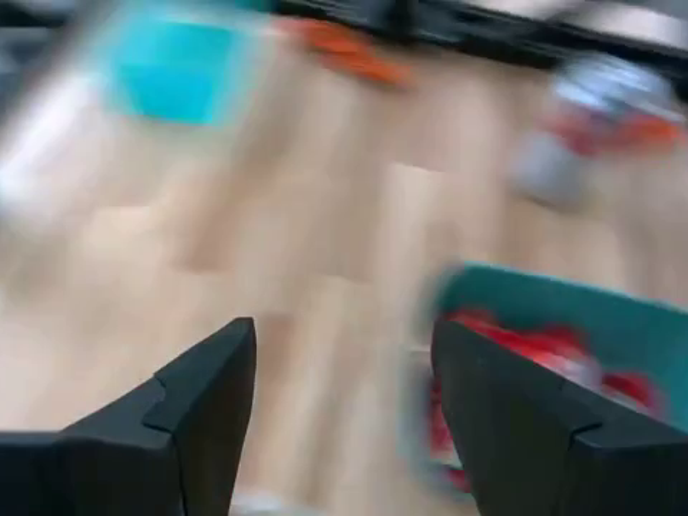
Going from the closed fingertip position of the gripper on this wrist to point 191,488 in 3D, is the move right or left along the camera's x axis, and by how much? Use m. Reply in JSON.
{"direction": "left", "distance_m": 0.022}

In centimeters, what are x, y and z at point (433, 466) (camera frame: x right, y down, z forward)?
(5.5, 12.9, 28.9)

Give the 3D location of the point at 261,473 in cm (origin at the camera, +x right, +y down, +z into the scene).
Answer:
(-5.6, 14.6, 30.9)

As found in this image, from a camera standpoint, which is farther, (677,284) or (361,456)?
(677,284)

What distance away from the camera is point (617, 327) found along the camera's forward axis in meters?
0.34

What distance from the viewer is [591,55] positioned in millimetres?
580

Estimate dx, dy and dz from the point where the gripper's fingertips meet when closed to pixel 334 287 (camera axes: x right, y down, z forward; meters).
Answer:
(-0.010, 0.005, 0.281)

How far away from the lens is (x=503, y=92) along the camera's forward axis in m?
0.55

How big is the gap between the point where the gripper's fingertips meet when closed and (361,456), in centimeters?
24.4

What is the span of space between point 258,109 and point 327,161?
10.1 cm

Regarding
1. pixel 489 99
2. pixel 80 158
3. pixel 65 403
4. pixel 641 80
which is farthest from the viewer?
pixel 489 99

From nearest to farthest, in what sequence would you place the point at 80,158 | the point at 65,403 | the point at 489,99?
the point at 65,403 < the point at 80,158 < the point at 489,99

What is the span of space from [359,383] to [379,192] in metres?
0.19

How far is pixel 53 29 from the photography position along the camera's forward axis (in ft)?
1.62

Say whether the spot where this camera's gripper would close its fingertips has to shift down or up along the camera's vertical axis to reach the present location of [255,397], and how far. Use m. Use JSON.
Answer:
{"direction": "down", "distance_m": 0.082}

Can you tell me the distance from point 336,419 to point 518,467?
0.28 m

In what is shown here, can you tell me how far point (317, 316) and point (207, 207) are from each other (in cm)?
14.7

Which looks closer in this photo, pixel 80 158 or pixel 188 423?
pixel 188 423

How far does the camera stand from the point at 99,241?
15.23 inches

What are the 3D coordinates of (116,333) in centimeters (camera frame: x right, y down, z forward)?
(-17.7, 5.9, 34.7)

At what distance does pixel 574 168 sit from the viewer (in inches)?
16.45

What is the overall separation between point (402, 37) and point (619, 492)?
0.59 meters

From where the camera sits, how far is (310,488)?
1.011ft

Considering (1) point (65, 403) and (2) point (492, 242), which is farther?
(2) point (492, 242)

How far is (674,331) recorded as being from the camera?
0.33 metres

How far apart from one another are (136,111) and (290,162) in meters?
0.17

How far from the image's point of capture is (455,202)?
455 mm
